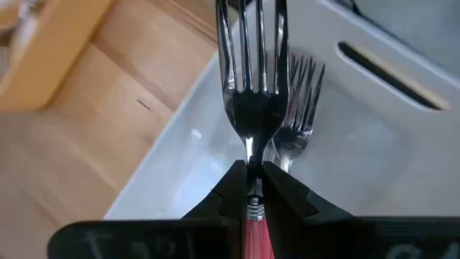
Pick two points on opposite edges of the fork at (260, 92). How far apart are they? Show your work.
Physical size ≈ 2.9 cm
Edges: (223, 95), (288, 91)
Size in the image = √((288 - 223)² + (95 - 91)²) = 65 px
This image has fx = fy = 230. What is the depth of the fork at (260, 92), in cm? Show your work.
Depth = focal length × physical size / size in the image = 230 × 2.9 / 65 = 10.3 cm
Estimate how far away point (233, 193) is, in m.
0.072
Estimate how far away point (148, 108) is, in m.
0.200
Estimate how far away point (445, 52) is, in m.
0.156
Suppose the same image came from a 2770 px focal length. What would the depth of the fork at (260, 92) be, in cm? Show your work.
Depth = focal length × physical size / size in the image = 2770 × 2.9 / 65 = 123.6 cm
